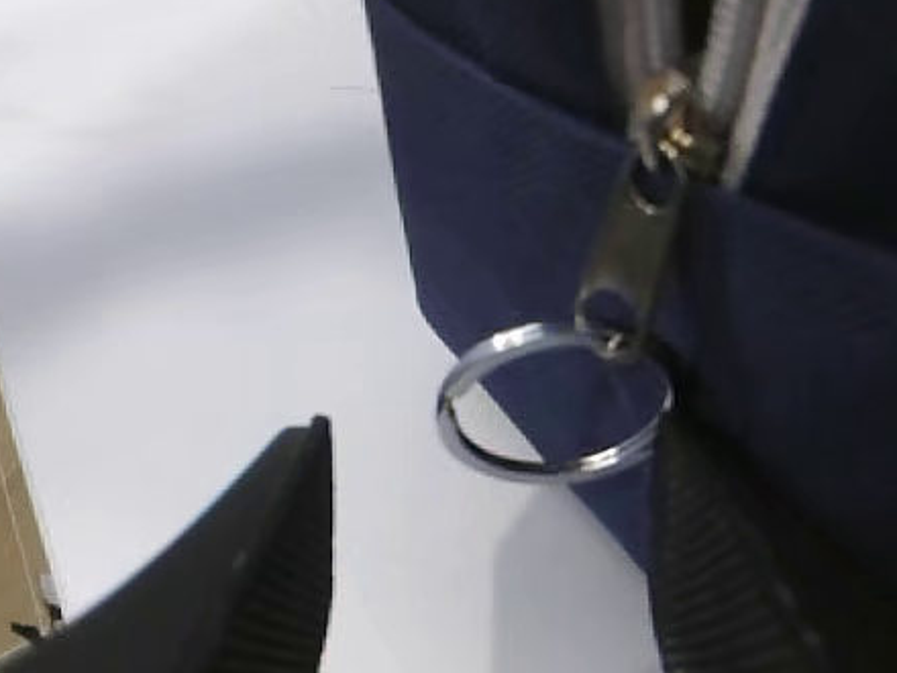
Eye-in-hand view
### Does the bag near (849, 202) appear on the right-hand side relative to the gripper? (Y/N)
Y

